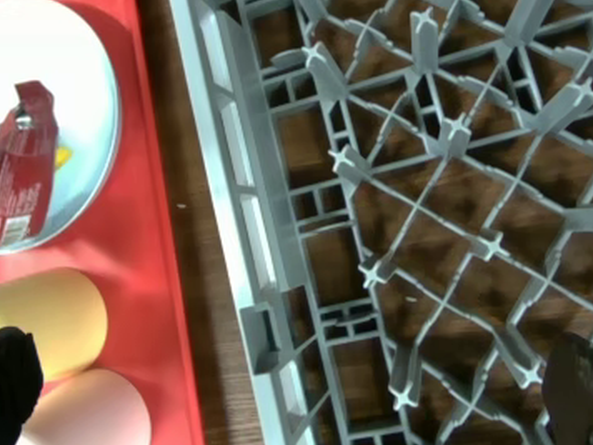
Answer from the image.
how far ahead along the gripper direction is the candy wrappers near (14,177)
8.7in ahead.
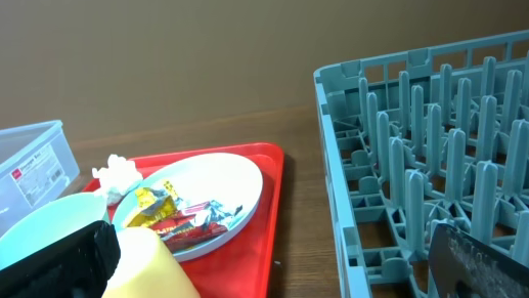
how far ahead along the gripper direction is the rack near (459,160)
7.2in ahead.
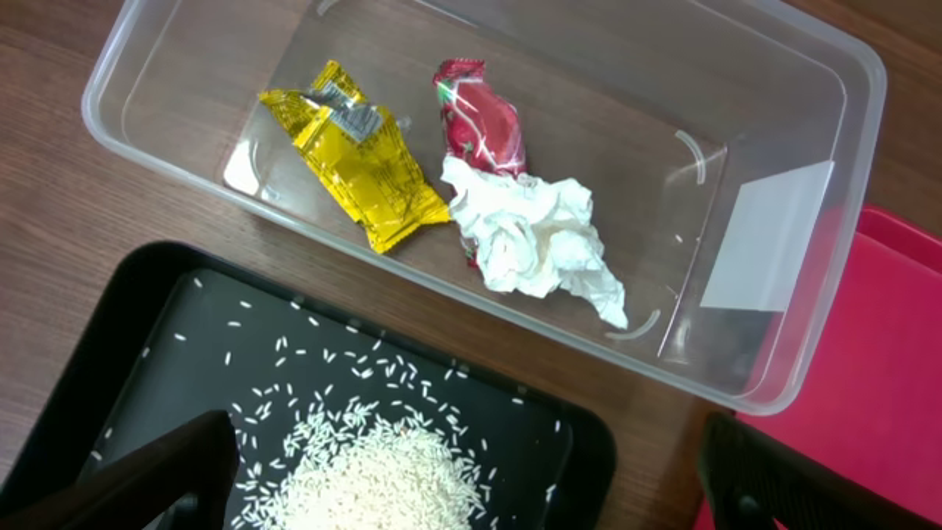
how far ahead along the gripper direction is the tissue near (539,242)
6.2in ahead.
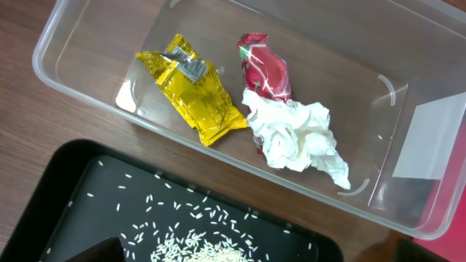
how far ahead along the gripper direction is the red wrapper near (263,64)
7.8in ahead.
